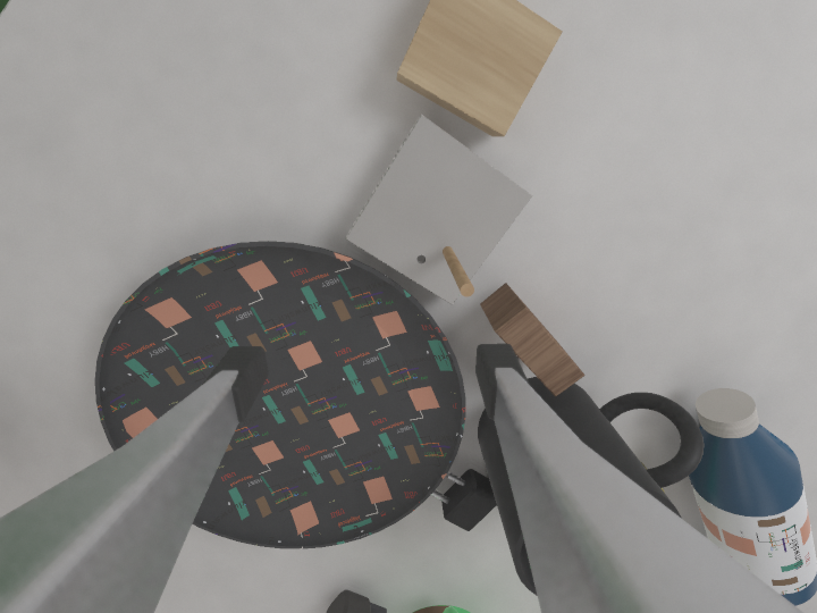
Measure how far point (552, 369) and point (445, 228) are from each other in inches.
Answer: 3.8 inches.
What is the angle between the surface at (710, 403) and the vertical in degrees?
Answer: 0 degrees.
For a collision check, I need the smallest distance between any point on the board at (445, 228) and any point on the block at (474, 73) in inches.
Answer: 0.4 inches.
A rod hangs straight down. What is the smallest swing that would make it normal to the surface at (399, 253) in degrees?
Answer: 0 degrees.
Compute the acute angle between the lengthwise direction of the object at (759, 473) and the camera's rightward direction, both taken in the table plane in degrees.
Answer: 64 degrees.
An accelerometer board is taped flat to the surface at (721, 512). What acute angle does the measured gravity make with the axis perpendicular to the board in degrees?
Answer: 60 degrees.
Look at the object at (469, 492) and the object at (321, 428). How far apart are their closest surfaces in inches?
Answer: 0.4 inches.
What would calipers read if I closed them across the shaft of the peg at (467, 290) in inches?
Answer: 0.2 inches.
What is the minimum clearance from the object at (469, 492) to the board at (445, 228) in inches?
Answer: 5.1 inches.
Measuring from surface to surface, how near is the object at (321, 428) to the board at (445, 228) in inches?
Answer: 0.2 inches.
